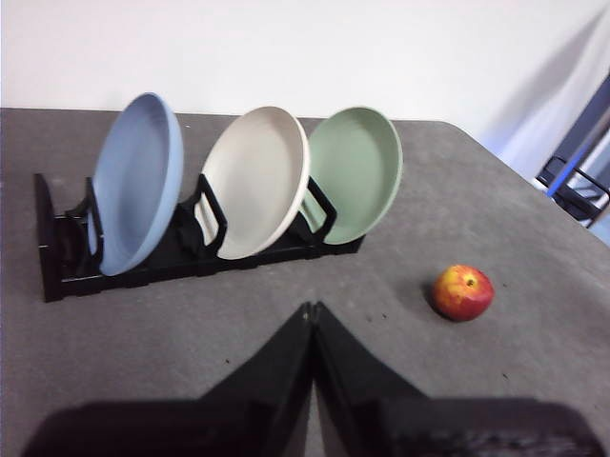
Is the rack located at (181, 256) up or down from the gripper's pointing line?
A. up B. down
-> B
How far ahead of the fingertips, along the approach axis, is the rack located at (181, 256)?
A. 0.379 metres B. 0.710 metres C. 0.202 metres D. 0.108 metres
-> A
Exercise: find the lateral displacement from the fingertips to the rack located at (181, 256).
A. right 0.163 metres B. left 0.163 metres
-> B
